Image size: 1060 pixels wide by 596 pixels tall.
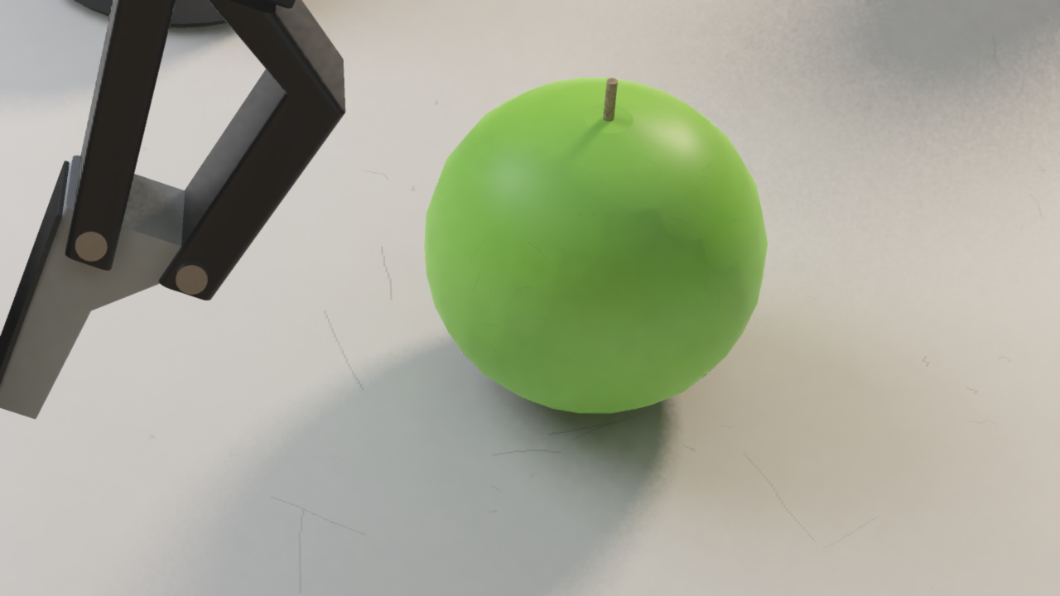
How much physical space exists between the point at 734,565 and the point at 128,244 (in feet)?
1.116

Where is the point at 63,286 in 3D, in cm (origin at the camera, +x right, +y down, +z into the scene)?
(-6.7, -0.2, 57.2)

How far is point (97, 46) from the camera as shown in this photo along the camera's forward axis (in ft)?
3.361

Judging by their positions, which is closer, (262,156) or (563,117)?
(262,156)

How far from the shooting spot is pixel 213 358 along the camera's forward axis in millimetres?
930

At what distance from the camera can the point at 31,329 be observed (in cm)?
57.4

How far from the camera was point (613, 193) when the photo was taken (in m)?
0.879

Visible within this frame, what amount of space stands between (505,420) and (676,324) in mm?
57

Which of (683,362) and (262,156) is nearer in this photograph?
(262,156)

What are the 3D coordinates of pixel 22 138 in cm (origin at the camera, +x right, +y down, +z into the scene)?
(-12.6, -3.9, 99.2)

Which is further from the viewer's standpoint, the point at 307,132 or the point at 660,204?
the point at 660,204

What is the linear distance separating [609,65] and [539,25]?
0.024m

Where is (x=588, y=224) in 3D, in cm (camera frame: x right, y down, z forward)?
(1.3, -1.6, 87.7)

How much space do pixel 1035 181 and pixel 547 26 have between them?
0.135 m

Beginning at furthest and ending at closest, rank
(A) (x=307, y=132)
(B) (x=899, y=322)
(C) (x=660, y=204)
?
1. (B) (x=899, y=322)
2. (C) (x=660, y=204)
3. (A) (x=307, y=132)

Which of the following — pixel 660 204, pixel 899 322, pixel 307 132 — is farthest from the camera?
pixel 899 322

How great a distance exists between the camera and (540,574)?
0.881 m

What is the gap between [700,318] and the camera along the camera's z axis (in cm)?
88.8

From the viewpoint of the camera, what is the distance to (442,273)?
89.8cm

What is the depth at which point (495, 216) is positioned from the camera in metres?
0.884

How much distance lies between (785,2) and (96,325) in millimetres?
227

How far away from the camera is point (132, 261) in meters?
0.571

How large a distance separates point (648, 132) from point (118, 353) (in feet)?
0.450
